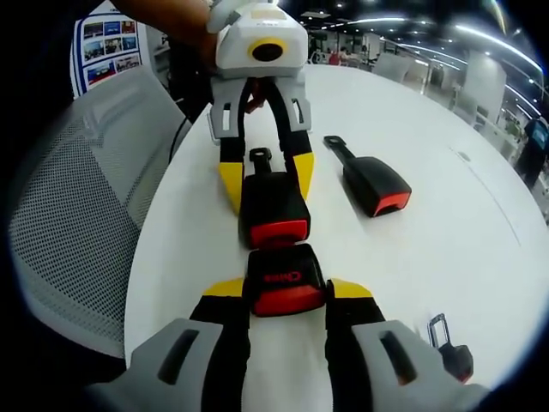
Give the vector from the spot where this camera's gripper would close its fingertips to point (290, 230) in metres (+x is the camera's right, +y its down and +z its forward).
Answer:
(0.004, -0.043, 0.005)

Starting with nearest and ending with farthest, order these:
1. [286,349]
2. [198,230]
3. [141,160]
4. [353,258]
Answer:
[286,349]
[353,258]
[198,230]
[141,160]

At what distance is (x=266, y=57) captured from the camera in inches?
4.20

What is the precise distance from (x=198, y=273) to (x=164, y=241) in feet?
0.187

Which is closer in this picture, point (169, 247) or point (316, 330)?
point (316, 330)

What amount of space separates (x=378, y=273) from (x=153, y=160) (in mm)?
380

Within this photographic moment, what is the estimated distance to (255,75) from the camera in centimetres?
13.0

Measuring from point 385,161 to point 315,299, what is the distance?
0.747 ft

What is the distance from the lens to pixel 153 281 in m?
0.125

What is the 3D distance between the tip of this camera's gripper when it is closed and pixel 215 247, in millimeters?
70

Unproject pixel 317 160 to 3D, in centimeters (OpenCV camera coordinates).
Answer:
(5.1, -5.8, 23.3)

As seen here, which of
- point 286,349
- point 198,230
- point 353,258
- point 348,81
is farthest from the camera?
point 348,81

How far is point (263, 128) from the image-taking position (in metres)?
0.310

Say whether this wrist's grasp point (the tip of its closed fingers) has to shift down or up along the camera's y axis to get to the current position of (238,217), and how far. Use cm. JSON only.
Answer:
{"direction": "up", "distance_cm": 4.9}

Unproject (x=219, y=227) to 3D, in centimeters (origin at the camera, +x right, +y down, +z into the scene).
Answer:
(-5.8, 2.1, 16.6)

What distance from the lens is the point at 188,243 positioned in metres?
0.154

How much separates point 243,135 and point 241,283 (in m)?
0.126

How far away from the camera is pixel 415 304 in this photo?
0.102 meters

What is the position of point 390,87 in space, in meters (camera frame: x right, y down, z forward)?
(0.552, -0.580, 0.637)

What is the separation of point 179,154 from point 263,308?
0.279 metres

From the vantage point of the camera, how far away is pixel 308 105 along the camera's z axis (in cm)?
15.8

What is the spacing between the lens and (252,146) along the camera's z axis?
0.868 feet

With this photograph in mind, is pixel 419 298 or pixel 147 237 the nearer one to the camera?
pixel 419 298

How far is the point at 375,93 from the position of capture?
20.00 inches

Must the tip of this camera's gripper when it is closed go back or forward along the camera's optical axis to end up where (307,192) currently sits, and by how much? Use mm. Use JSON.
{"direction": "forward", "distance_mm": 49}

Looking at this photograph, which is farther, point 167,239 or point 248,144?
point 248,144

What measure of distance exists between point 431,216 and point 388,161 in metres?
0.109
